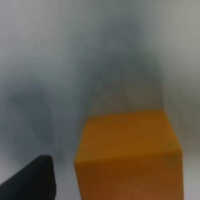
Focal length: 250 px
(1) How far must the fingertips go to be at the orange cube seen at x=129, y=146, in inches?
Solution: 0.8 inches
